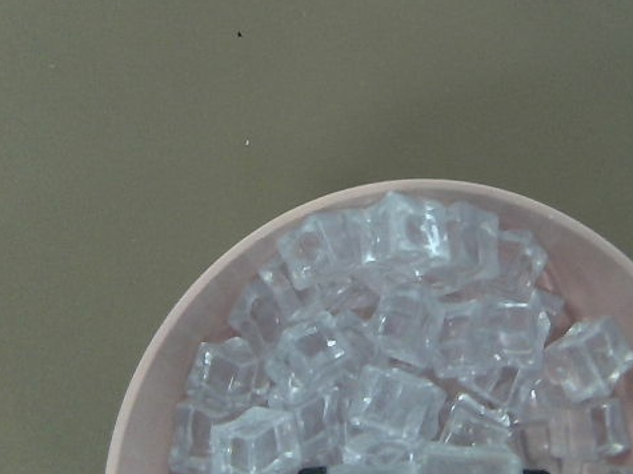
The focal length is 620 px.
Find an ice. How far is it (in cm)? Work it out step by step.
Position in the image: (396, 402)
Opposite edges: (356, 392), (438, 414)
Size in the image = sqrt((438 - 356)^2 + (414 - 392)^2) = 85 px
True size: about 3.1 cm
Distance from the camera = focal length * true size / size in the image = 620 * 3.1 / 85 = 22.6 cm
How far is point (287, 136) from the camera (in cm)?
30.1
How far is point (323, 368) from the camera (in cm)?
22.8
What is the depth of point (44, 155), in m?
0.296
